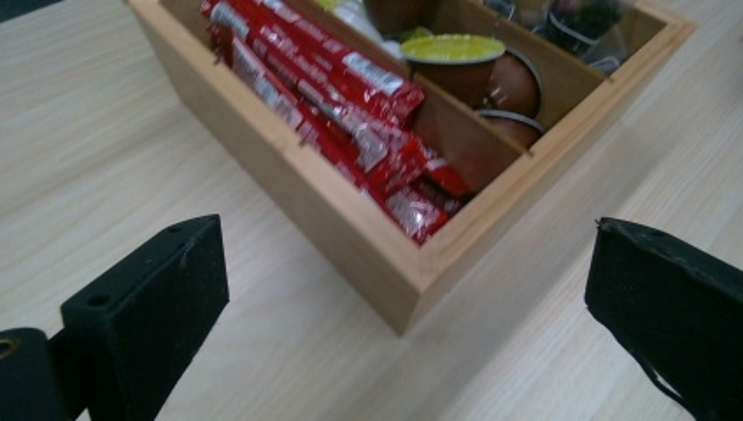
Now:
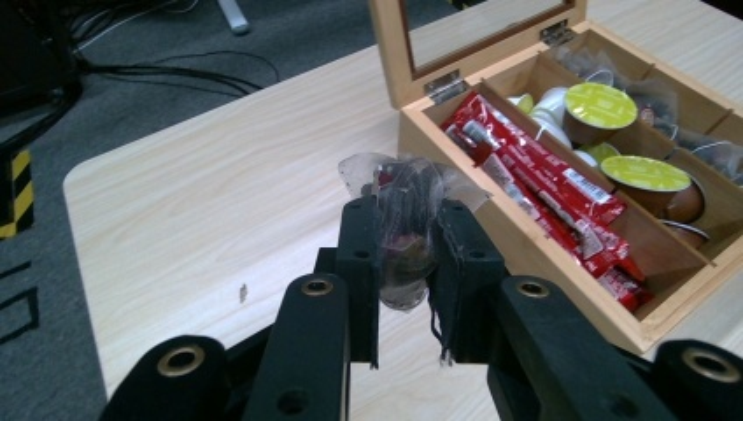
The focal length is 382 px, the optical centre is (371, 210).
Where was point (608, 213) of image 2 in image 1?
[401, 105]
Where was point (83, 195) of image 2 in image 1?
out of view
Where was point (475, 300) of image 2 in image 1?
on the gripper
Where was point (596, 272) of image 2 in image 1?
[379, 188]
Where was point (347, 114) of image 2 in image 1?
[122, 43]
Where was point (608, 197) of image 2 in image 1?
[401, 84]
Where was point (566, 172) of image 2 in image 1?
[348, 59]
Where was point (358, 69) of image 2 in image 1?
out of view
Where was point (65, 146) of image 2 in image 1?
out of view
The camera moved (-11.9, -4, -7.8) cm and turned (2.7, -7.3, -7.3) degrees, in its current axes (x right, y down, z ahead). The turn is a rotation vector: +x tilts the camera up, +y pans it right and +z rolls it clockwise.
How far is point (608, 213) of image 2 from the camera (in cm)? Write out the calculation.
Same point in image 1: (401, 105)
Lens distortion: small
Corrected for the turn = (401, 105) rotated by (-2.7, 7.3, 7.3) degrees = (462, 130)
Disparity in x = 462 - 608 = -146 px
Pixels from centre = 462 - 371 = 91 px
Depth = (focal length * move right - pixels from centre * move ahead) / disparity = (382 * (-11.9) - 91 * (-7.8)) / (-146) = (-4545.8 - (-709.8)) / (-146) = -3836 / (-146) = 26.3 cm
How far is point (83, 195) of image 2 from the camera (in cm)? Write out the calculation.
Same point in image 1: out of view, so can't triangulate
Estimated depth: about 36.9 cm
